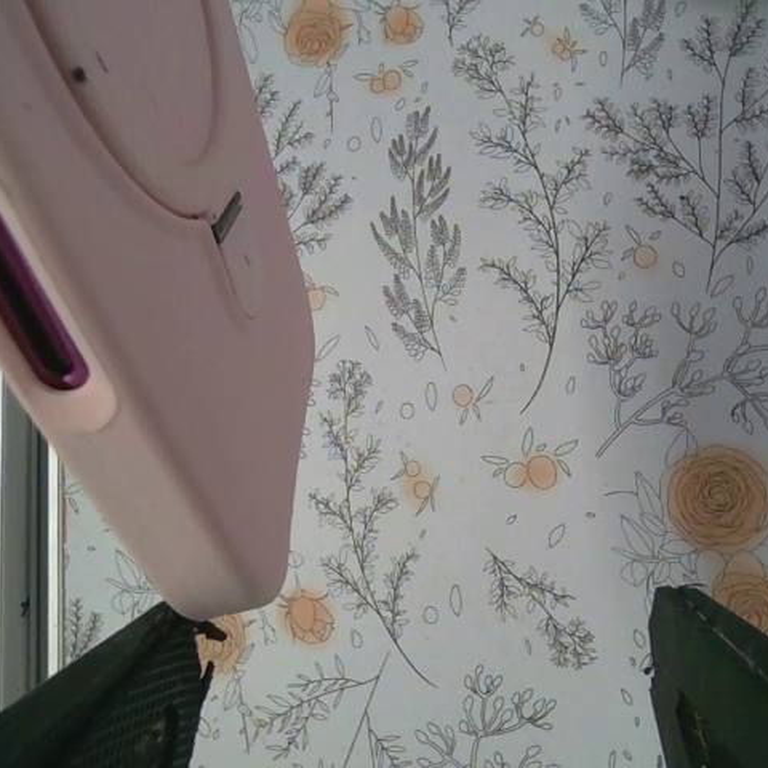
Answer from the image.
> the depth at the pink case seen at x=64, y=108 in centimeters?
6.1 centimeters or so.
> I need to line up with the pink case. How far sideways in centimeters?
About 3.3 centimeters to the left.
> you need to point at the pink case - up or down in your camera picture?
Looks like up.
